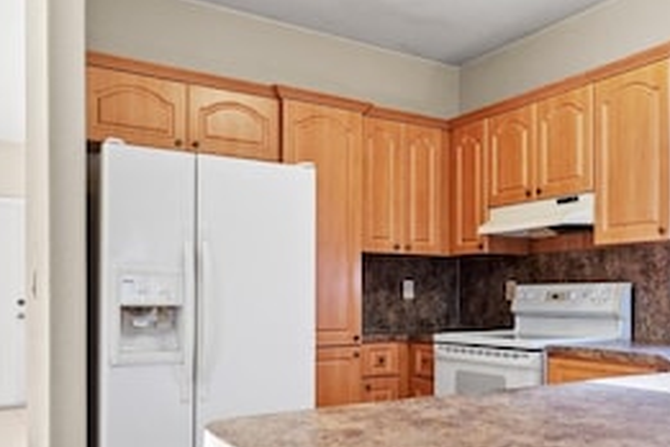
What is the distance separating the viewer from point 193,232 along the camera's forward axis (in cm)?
301

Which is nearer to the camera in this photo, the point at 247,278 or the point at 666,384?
the point at 666,384

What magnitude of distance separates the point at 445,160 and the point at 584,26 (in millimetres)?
1098

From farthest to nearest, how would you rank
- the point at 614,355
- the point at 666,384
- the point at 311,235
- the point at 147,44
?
the point at 147,44 → the point at 311,235 → the point at 614,355 → the point at 666,384

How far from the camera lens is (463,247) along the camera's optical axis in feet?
13.9

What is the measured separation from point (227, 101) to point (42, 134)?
1.01 m

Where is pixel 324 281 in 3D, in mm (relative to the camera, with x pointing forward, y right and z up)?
(3821, -31, -317)

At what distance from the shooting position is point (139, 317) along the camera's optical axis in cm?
294

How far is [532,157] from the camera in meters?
3.72

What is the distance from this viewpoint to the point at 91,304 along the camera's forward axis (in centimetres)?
297

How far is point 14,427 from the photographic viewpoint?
607 cm

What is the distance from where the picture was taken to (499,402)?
1279 millimetres

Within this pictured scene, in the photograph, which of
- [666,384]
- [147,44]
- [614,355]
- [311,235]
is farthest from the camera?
[147,44]

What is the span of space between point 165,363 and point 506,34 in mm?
2731

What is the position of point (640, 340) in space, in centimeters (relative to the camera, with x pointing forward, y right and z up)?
(332, 152, -58)

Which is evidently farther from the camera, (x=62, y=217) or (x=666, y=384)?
(x=62, y=217)

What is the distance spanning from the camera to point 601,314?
3.49 metres

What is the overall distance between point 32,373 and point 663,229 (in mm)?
2859

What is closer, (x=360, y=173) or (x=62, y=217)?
(x=62, y=217)

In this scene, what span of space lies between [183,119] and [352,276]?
3.77ft

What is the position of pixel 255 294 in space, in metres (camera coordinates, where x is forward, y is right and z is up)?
(3.11, -0.32, -0.31)

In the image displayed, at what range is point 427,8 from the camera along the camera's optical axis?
394cm

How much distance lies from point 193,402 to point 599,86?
231cm
